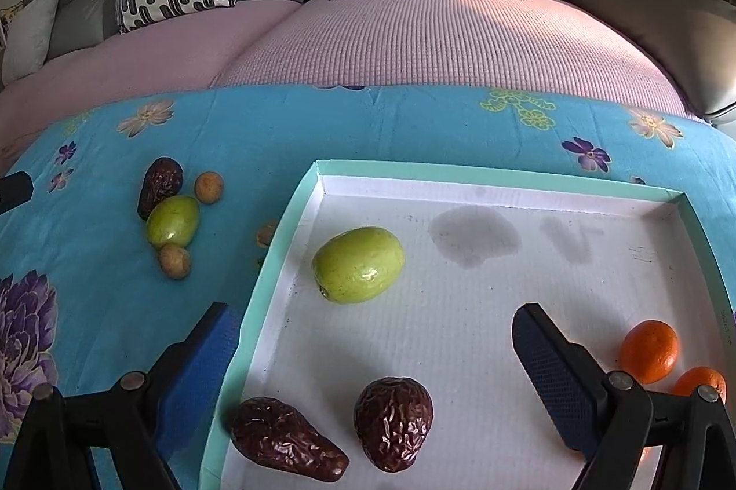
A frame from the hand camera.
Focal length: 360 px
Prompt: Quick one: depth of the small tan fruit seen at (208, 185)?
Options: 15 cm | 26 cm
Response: 26 cm

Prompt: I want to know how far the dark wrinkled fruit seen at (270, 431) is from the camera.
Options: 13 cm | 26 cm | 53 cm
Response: 13 cm

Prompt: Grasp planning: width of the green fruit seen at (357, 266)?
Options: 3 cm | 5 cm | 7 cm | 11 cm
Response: 5 cm

